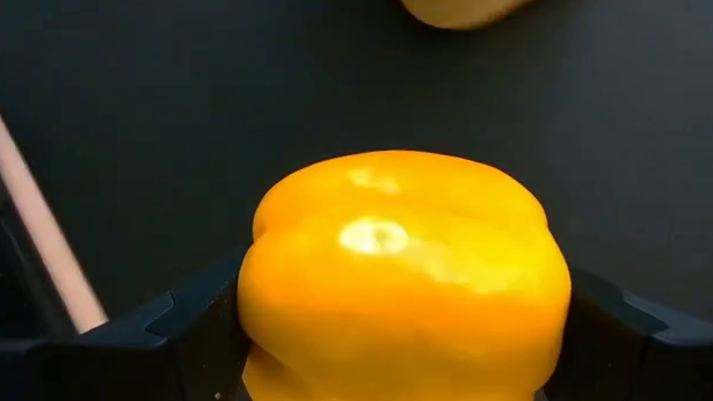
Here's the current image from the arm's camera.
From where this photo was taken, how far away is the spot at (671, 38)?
7.6 inches

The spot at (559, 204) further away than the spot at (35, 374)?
yes

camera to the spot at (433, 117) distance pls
8.2 inches

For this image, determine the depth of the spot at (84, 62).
9.8 inches

